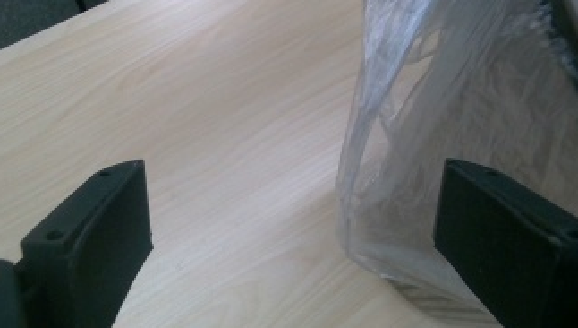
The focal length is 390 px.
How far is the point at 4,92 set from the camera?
36.0 cm

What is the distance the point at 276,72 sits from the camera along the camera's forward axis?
40.4 cm

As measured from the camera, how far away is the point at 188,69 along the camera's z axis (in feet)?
1.29

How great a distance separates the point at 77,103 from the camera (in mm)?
365

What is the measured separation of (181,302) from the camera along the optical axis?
309 millimetres

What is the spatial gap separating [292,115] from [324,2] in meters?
0.16

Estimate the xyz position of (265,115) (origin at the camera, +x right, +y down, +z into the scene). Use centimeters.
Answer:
(-2.4, -4.8, 38.3)

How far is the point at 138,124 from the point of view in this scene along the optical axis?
0.36m

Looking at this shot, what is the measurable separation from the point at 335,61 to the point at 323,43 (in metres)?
0.03

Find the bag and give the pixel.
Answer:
(448, 112)

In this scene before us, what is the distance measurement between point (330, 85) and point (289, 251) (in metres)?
0.18

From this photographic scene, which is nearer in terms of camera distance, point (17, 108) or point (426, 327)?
point (426, 327)

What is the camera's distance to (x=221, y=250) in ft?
1.08

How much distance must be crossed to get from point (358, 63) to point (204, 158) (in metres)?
0.19

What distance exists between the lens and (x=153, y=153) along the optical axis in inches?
13.94

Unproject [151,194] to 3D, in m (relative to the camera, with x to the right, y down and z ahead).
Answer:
(-0.124, 0.027, 0.340)

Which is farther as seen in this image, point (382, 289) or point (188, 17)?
point (188, 17)

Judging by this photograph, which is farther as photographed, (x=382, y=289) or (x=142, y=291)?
(x=382, y=289)
